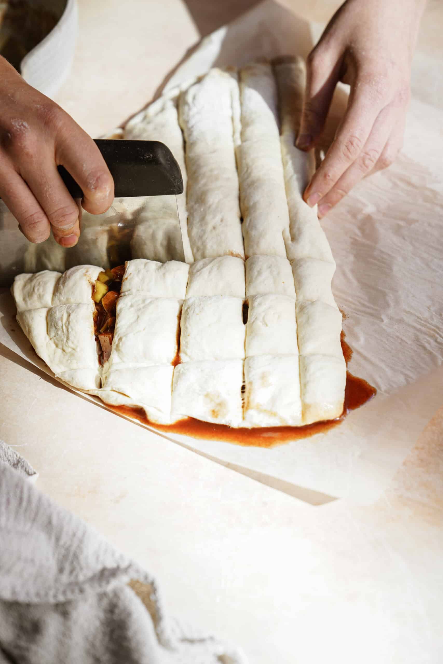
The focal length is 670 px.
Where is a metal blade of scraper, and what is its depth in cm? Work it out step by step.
Pixel: (139, 196)
Opposite edges: (123, 140), (155, 254)
Apparent span = sqrt((155 - 123)^2 + (254 - 140)^2) = 118 px
Real span: about 8.8 cm
Distance = focal length * real span / apparent span = 670 * 8.8 / 118 = 50.0 cm
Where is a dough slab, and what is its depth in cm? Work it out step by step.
Pixel: (230, 278)
Opposite edges: (169, 421), (275, 60)
Apparent span = sqrt((275 - 169)^2 + (421 - 60)^2) = 376 px
Real span: about 30.1 cm
Distance = focal length * real span / apparent span = 670 * 30.1 / 376 = 53.6 cm
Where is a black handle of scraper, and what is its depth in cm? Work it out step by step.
Pixel: (135, 168)
Opposite edges: (58, 168), (181, 171)
Apparent span = sqrt((181 - 58)^2 + (171 - 168)^2) = 123 px
Real span: about 8.8 cm
Distance = focal length * real span / apparent span = 670 * 8.8 / 123 = 47.9 cm
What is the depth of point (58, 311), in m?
0.523
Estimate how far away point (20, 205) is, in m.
0.459
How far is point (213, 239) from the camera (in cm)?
56.9
